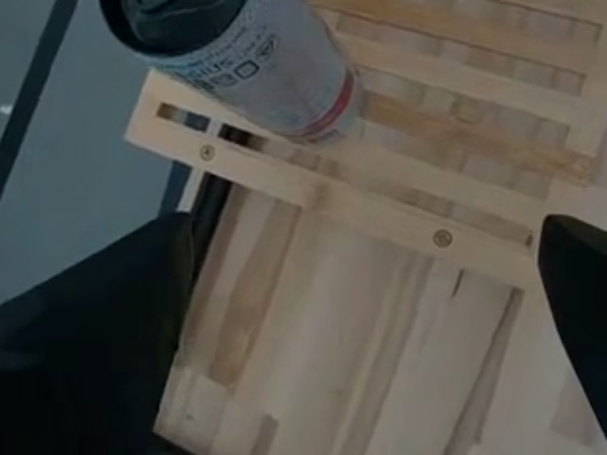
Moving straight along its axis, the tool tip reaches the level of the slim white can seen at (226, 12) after 0.093 m.
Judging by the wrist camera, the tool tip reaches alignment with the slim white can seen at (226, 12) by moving up.
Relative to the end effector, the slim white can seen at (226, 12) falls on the left.
